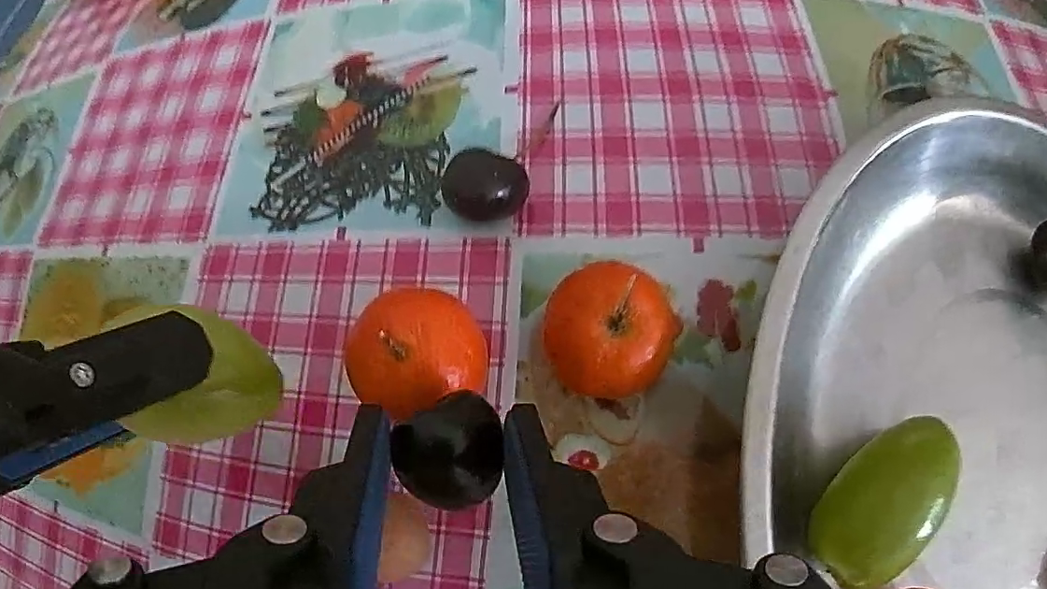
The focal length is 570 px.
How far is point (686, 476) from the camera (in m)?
0.15
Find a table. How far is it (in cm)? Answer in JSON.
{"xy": [677, 72], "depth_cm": 19.8}
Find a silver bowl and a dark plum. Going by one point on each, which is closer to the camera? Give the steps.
Silver bowl: at (864, 231), depth ≈ 15.4 cm
Dark plum: at (486, 186), depth ≈ 18.0 cm
Comparison: 15.4 < 18.0
Closer: silver bowl
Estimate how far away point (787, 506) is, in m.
0.13
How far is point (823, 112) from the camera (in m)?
0.18
